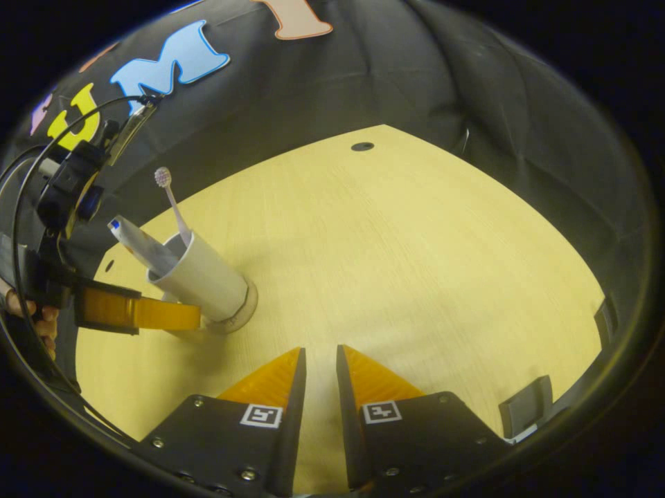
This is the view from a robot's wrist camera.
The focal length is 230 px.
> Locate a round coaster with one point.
(245, 308)
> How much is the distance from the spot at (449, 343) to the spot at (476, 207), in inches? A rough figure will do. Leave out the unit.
9
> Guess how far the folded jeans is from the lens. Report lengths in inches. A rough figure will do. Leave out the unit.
not found
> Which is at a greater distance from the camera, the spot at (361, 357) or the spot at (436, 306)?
spot at (436, 306)
